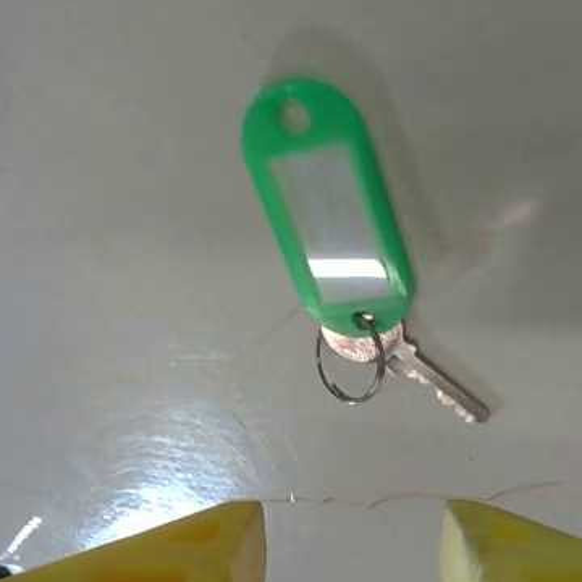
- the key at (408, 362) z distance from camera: 13 centimeters.
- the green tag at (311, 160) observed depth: 11 centimeters.
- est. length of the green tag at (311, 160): 4 centimeters.
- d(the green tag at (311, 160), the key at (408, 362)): 4 centimeters.
